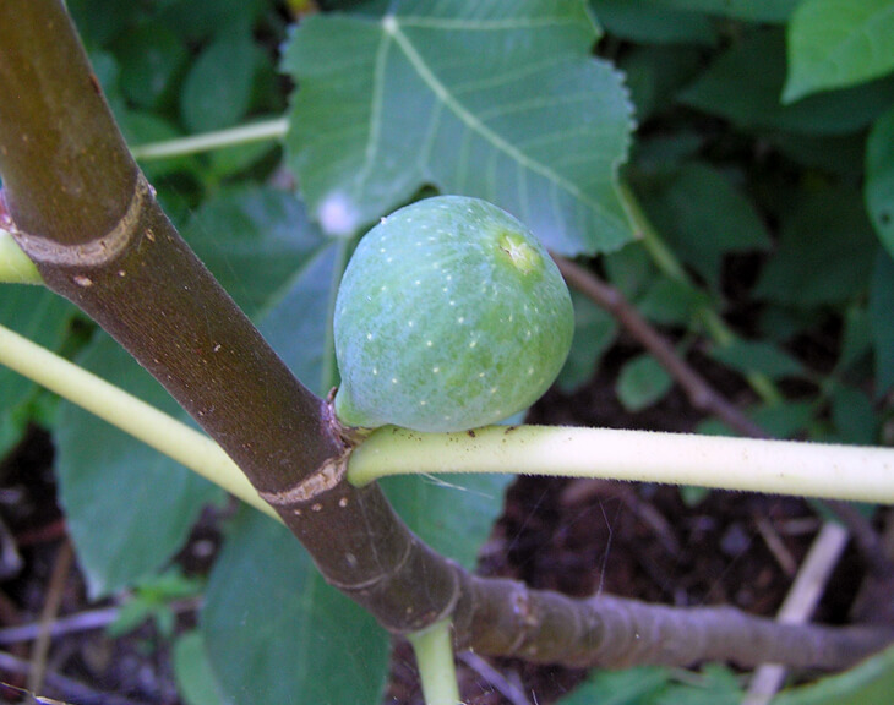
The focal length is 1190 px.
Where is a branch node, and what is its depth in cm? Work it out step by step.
Location: (86, 249)
Edges: (27, 255), (151, 198)
Apparent span = √((151 - 27)² + (255 - 198)²) = 136 px
Actual span ≈ 1.5 cm
Distance = focal length × actual span / apparent span = 1190 × 1.5 / 136 = 13.1 cm
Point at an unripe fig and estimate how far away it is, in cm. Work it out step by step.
Location: (447, 318)
Edges: (337, 411), (538, 242)
Apparent span = √((538 - 337)² + (411 - 242)²) = 263 px
Actual span ≈ 3.1 cm
Distance = focal length × actual span / apparent span = 1190 × 3.1 / 263 = 14.0 cm
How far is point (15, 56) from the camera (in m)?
0.114
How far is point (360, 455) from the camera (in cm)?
15.2
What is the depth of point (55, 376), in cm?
15.3
